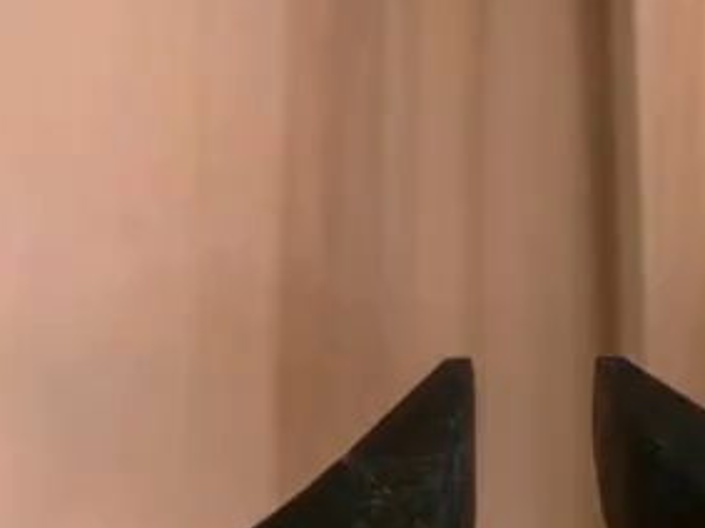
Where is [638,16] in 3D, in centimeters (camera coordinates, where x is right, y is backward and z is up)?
(6.5, -17.7, 5.6)

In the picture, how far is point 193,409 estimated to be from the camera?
202mm

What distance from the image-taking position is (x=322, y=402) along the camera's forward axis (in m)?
0.207

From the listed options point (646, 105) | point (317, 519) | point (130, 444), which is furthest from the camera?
point (130, 444)

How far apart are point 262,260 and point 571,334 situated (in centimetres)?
7.8

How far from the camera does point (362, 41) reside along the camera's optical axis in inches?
8.37

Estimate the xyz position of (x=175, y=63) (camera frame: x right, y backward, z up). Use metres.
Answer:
(-0.042, -0.204, 0.049)

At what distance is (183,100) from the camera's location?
0.670ft

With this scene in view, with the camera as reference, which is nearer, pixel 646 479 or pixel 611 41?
pixel 646 479

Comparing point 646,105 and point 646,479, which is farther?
point 646,105

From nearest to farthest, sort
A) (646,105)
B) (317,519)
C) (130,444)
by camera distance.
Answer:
(317,519)
(646,105)
(130,444)

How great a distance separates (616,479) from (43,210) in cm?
15.2

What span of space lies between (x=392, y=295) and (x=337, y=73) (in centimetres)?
5.9

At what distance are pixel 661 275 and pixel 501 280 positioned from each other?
4.9cm

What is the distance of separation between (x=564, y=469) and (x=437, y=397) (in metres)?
0.096

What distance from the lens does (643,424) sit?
8.1 cm

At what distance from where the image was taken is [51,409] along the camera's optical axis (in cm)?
19.7

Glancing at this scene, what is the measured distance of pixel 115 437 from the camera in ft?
0.651

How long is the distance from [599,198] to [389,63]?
6.9 cm

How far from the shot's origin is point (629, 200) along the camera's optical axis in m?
0.178

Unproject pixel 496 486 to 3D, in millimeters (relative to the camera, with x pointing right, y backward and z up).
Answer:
(39, -214, -59)

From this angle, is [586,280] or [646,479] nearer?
[646,479]

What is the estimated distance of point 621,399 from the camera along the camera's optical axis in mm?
88
